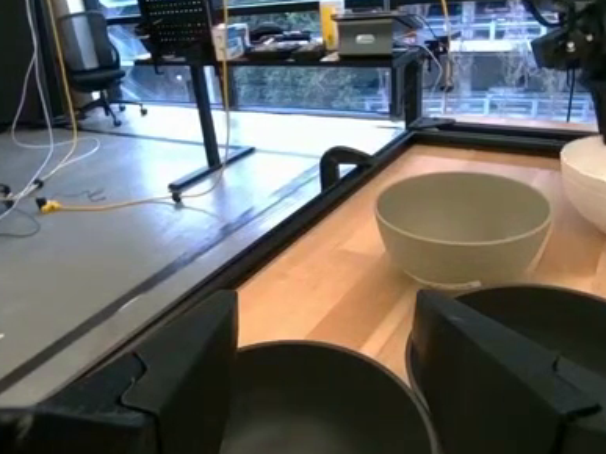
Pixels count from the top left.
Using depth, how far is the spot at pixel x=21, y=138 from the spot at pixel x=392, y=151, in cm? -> 433.7 cm
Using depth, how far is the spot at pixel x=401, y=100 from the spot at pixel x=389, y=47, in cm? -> 41.3 cm
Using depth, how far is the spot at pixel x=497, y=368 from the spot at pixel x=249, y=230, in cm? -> 238.0 cm
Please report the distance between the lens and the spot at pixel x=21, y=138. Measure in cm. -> 421.8 cm
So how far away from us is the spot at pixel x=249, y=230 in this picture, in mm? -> 2437 mm
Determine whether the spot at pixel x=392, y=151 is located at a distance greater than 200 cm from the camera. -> nope
